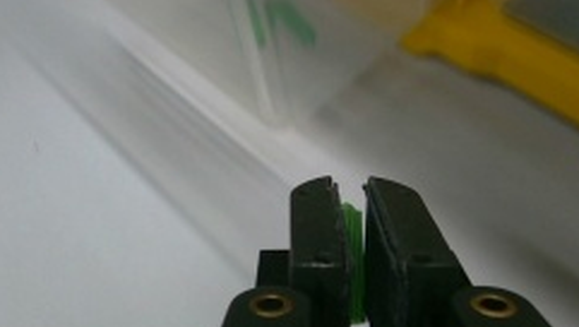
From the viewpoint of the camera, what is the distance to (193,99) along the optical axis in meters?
0.209

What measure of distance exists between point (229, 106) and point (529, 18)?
0.111 meters

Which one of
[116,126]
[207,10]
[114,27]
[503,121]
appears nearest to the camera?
[207,10]

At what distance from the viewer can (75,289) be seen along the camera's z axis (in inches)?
6.53

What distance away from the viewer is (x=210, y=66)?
0.166m

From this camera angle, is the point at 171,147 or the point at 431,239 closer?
the point at 431,239

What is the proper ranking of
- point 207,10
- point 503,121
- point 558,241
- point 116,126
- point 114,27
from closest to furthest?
point 207,10, point 558,241, point 503,121, point 116,126, point 114,27

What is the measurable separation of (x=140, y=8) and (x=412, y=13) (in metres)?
0.092

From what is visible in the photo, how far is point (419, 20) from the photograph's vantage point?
0.586ft

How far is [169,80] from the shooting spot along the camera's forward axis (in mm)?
218

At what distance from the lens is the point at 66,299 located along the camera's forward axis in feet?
0.540

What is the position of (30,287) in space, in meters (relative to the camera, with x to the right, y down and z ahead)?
(-0.084, 0.040, 0.169)

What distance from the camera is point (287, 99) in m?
0.151

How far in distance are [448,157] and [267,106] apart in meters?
0.068

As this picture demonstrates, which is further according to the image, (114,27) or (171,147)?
(114,27)

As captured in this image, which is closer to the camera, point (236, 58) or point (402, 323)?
point (402, 323)

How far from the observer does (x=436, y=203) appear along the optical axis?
0.553 feet

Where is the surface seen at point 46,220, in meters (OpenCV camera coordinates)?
(-0.085, 0.020, 0.184)

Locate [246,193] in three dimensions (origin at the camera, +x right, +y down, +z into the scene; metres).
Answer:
(-0.015, 0.010, 0.180)

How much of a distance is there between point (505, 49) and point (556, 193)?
0.166 ft

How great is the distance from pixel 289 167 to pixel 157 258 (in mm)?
54

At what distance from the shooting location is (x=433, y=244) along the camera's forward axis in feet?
0.256

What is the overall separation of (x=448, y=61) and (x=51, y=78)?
16.6 cm
